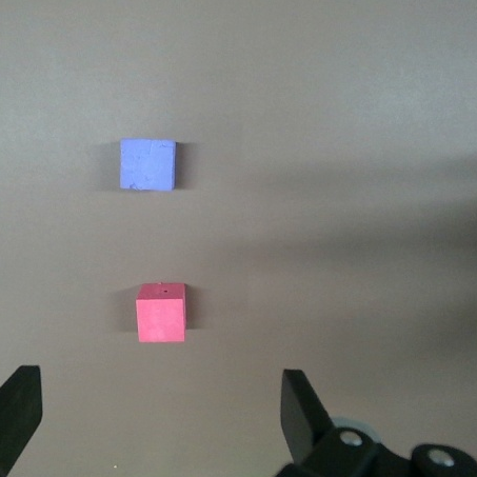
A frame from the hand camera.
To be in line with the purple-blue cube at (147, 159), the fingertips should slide 3.7 cm to the left.
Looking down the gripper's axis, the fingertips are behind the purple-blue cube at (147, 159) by 32.5 cm.
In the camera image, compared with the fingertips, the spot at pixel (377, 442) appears lower.
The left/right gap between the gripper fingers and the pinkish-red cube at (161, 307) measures 2.3 cm to the left.
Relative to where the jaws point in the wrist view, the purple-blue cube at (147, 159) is 12.6 cm up.
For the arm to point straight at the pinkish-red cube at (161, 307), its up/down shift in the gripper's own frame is 5.7 cm down.
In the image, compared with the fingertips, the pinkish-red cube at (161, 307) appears higher.
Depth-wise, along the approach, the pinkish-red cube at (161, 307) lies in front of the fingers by 35.0 cm.
